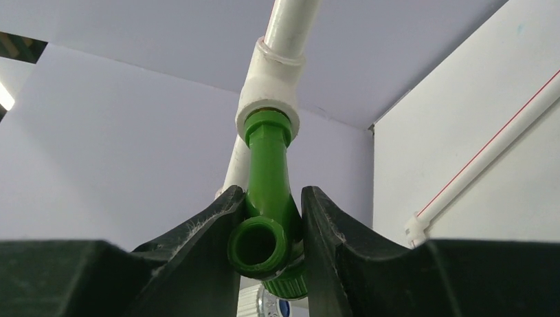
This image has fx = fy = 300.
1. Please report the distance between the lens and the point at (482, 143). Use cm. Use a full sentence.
The z-distance from the camera to the point at (482, 143) is 48.0cm.
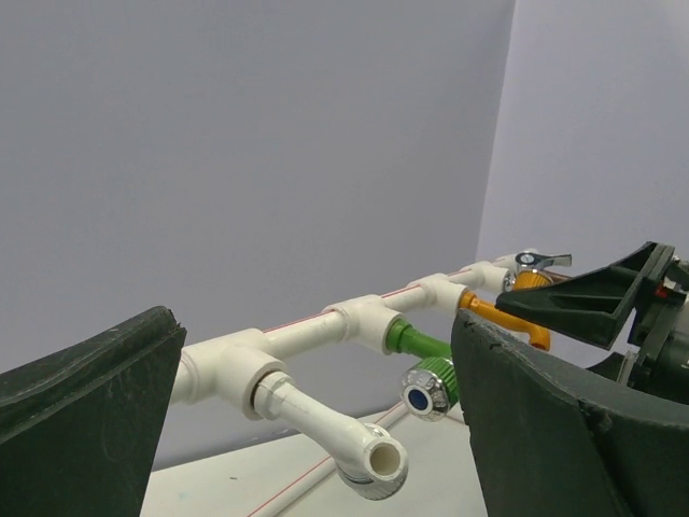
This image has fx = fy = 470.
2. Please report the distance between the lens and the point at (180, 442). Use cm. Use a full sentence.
The z-distance from the camera to the point at (180, 442) is 78.2cm.
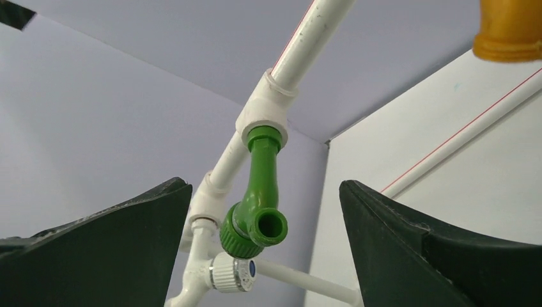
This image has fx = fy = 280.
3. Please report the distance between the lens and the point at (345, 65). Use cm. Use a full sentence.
The z-distance from the camera to the point at (345, 65) is 68.6cm.
